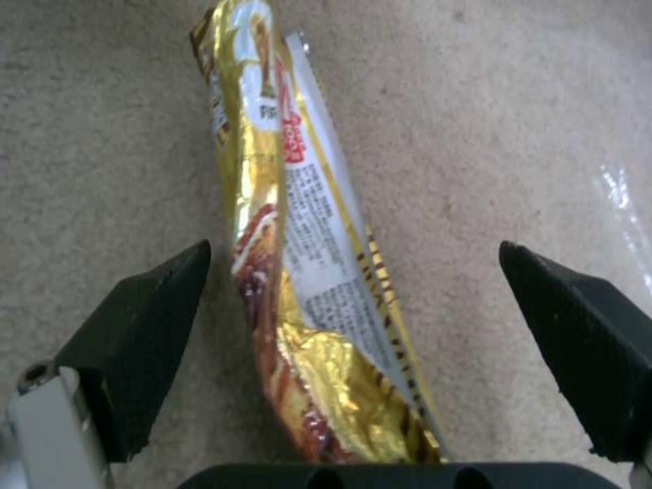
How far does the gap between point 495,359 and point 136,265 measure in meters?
0.166

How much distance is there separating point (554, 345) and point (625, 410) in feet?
0.073

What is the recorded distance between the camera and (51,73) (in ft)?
0.444

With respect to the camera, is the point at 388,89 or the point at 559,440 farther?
the point at 388,89

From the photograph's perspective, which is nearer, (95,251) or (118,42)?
(95,251)

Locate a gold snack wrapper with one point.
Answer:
(305, 272)

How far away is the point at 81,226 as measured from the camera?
0.397 feet

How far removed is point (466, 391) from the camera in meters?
0.154

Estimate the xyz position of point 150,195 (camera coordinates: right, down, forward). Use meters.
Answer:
(-0.072, -0.015, 0.133)

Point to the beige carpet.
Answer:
(509,136)

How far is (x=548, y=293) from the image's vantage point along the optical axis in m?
0.094

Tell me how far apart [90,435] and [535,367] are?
7.53 inches

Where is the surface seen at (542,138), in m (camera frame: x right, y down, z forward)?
(0.163, -0.060, 0.248)

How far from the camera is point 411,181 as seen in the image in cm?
18.6

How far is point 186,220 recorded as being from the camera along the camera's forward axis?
135 mm

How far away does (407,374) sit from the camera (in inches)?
4.92

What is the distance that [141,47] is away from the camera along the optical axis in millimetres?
153

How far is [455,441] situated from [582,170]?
209 mm

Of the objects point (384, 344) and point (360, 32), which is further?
point (360, 32)
